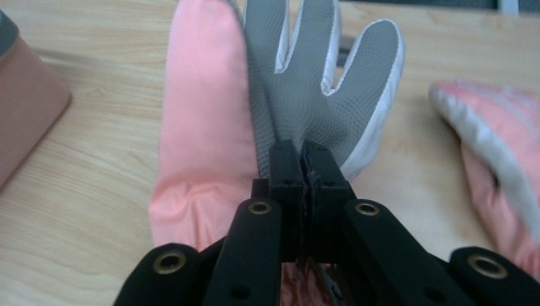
From where this photo was taken, how far away is the grey glove at [319, 89]?
(A) 27.7 cm (B) 12.6 cm
B
From where this photo was taken, how far away is the surface at [223, 92]?
(A) 12.4 cm (B) 6.2 cm
A
From where this photo was taken, how far away is the surface at [269, 46]?
(A) 31.1 cm (B) 6.7 cm (C) 3.1 cm (D) 14.4 cm
D
From where this photo was taken, how far away is the surface at [256, 239]?
(A) 2.1 cm (B) 6.1 cm (C) 4.3 cm (D) 3.0 cm
B
